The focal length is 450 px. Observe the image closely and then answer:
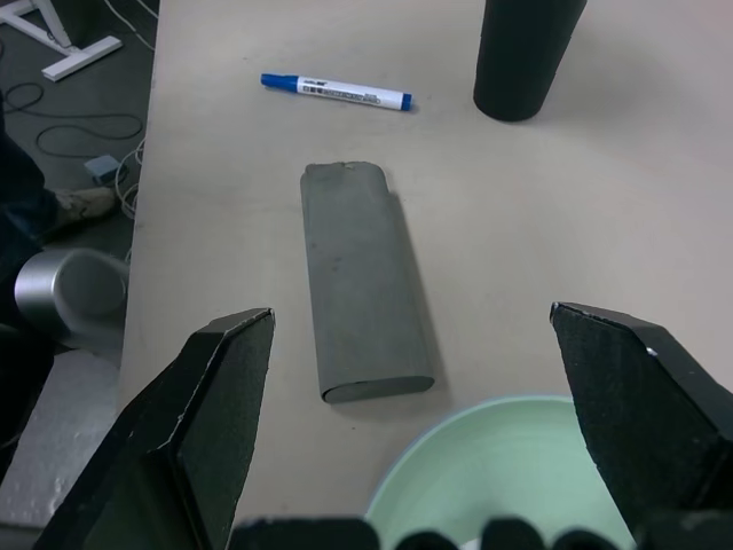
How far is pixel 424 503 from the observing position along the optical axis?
19.2 cm

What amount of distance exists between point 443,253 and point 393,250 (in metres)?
0.03

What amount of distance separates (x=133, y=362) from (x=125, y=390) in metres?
0.01

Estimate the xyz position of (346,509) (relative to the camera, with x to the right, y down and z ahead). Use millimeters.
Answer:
(-6, 103, 199)

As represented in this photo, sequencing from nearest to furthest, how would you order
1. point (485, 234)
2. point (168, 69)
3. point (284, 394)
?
point (284, 394), point (485, 234), point (168, 69)

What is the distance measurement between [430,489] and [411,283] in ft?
0.36

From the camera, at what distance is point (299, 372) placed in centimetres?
22.8

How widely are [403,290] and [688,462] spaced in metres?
0.18

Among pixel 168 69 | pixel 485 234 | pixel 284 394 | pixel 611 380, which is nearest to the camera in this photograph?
pixel 611 380

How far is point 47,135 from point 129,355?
1.26m

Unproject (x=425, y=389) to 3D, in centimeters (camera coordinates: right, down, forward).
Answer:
(3.3, 5.5, 22.4)

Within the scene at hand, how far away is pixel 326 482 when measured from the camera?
0.20 m

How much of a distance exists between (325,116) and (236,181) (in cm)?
8.8

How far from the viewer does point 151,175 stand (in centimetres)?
29.9

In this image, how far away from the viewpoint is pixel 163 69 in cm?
36.1

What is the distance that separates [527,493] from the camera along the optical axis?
20.6 cm

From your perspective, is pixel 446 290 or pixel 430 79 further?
pixel 430 79

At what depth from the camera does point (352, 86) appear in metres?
0.34

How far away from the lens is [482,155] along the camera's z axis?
1.046ft

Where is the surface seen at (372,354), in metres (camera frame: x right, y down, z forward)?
(0.007, 0.039, 0.225)

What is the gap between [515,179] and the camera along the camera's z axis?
308 mm

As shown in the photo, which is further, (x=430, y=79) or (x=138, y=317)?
(x=430, y=79)
